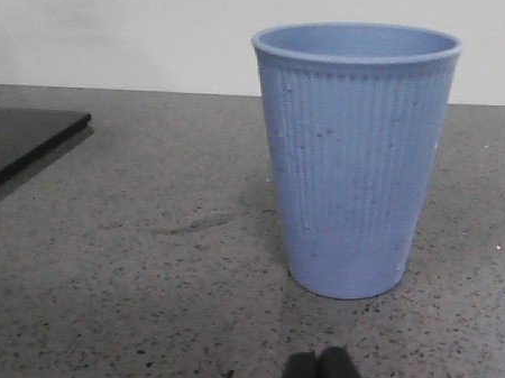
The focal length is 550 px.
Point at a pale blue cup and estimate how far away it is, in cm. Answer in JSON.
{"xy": [355, 159], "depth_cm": 20.6}
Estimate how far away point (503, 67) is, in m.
0.53
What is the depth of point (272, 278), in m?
0.26
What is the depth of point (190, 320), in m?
0.23
